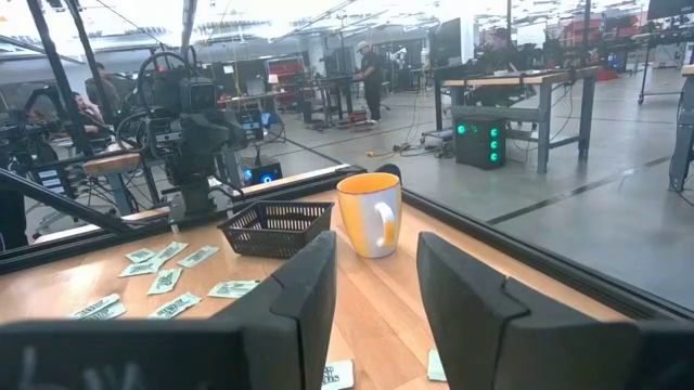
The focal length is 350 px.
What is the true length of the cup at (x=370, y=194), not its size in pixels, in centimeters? 12 centimeters.
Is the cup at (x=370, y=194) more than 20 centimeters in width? No.
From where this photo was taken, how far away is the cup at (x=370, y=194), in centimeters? 45 centimeters.
